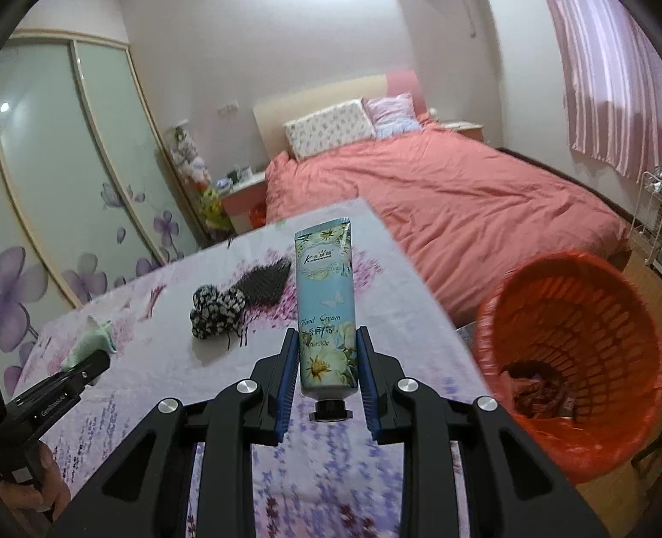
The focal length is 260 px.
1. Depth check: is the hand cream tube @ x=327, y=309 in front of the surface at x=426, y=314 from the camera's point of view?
Yes
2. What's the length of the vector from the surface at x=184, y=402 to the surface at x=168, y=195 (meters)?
Around 2.14 m
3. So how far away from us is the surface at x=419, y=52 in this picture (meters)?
Around 1.73 m
